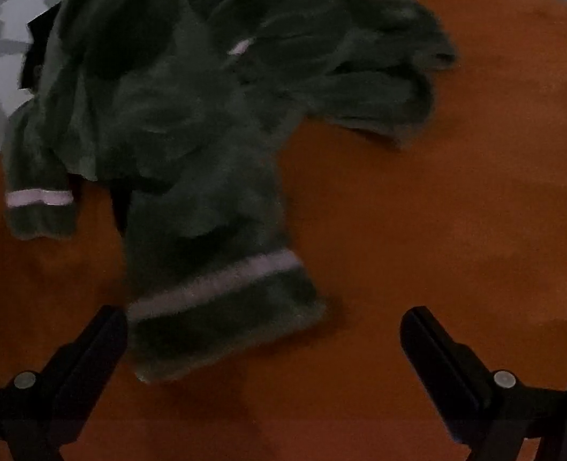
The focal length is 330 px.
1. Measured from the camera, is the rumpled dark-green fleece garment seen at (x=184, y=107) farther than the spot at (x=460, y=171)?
no
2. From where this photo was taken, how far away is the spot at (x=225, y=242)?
22.0 cm
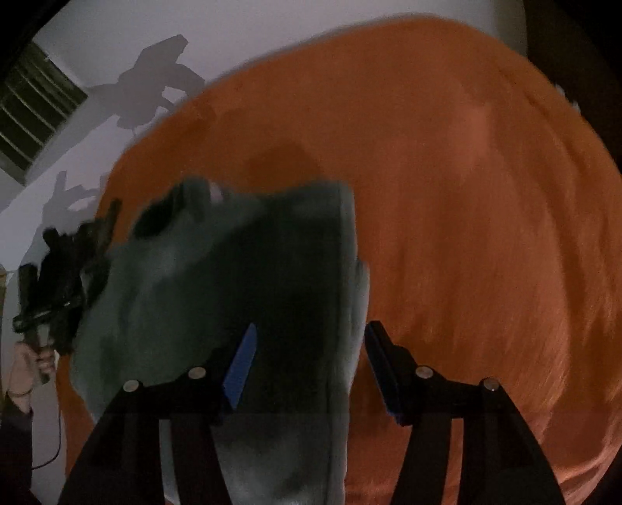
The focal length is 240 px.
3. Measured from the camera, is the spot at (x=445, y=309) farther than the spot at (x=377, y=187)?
no
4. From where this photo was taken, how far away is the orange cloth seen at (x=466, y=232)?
16.3 cm
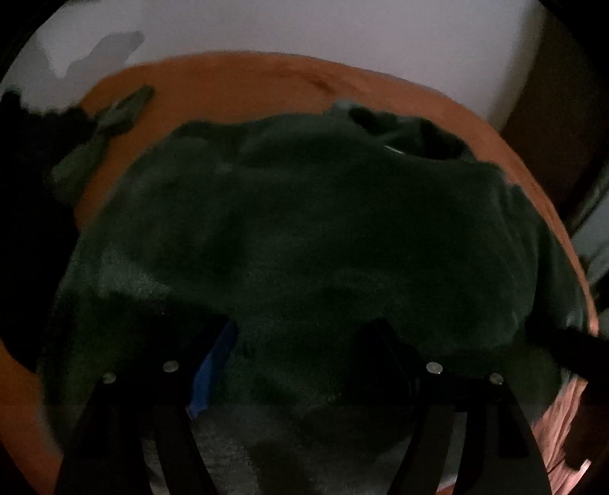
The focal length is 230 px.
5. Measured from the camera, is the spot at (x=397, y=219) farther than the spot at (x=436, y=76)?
no
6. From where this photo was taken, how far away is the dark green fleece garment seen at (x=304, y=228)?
12.8 cm
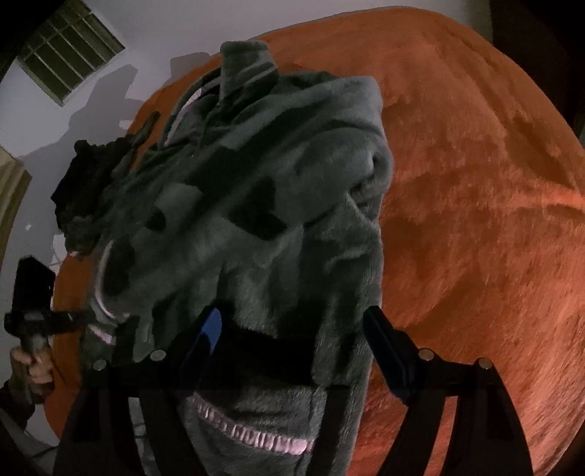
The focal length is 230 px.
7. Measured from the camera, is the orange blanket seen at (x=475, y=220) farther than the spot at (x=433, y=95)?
no
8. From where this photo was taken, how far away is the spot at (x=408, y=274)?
17.6 cm
